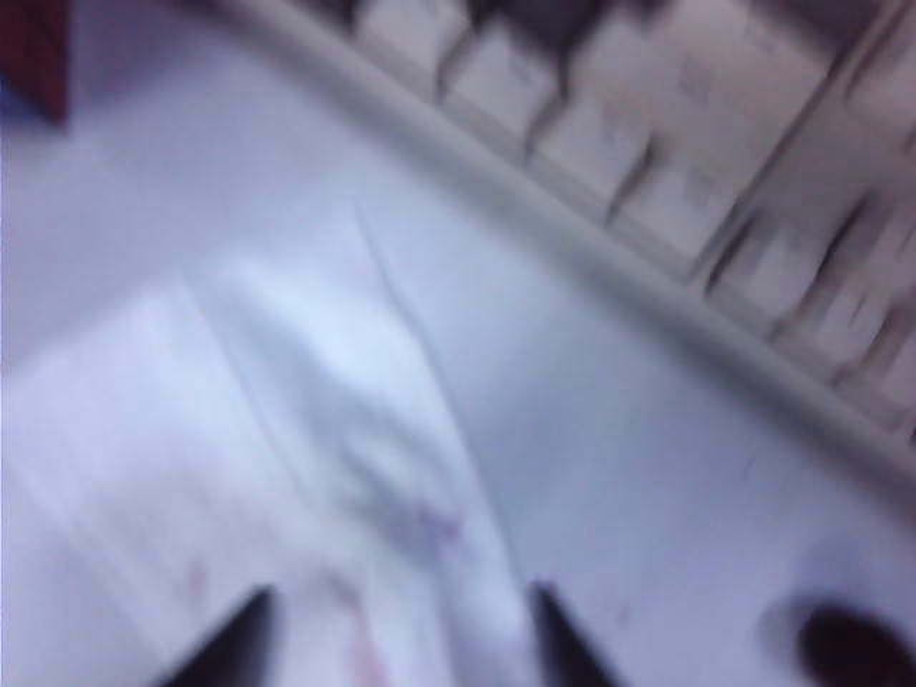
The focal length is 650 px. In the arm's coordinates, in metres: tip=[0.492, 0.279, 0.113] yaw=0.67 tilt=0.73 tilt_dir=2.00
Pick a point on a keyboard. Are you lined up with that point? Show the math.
Keyboard: at (720, 146)
Spot straight below the gripper: (373, 527)
Offset right in the picture: about 0.072 m
Offset up in the picture: about 0.091 m
Picture right, in the arm's axes = (cos(yaw), sin(yaw)) = (cos(0.67), sin(0.67)) = (0.784, 0.621)
Picture up, in the arm's axes = (-sin(yaw), cos(yaw)) = (-0.621, 0.784)
Move = offset right * picture right + offset up * picture up = 0.072 * (0.784, 0.621) + 0.091 * (-0.621, 0.784) = (0.000, 0.116) m
Target = tip + move = (0.492, 0.279) + (0.000, 0.116) = (0.492, 0.395) m
Length of the move = sqrt(0.000^2 + 0.116^2) = 0.116 m
Lined up (within 0.02 m)? 0.116 >= 0.02, so no
